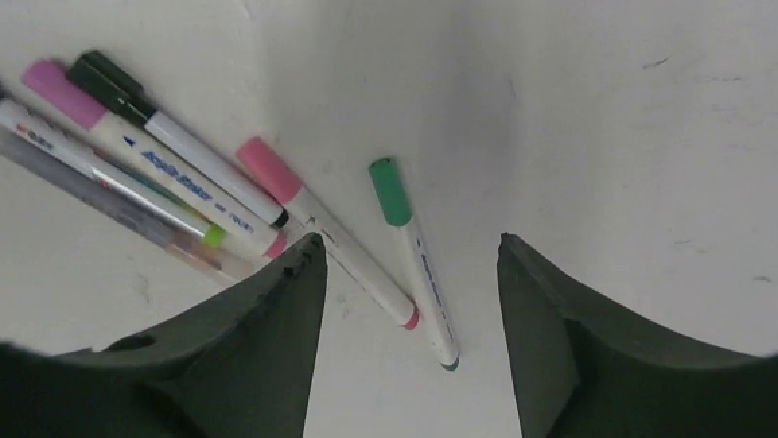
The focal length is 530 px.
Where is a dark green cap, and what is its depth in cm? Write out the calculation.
Location: (94, 72)
Edge pixels: (102, 103), (125, 74)
Span in the image = sqrt((125 - 102)**2 + (103 - 74)**2) = 37 px
Physical span ~ 1.5 cm
Distance = focal length * physical span / span in the image = 530 * 1.5 / 37 = 21.5 cm
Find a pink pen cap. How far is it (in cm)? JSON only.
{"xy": [43, 77], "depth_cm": 20.1}
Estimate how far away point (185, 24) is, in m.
0.208
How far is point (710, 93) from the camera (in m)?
0.249
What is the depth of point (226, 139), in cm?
22.7
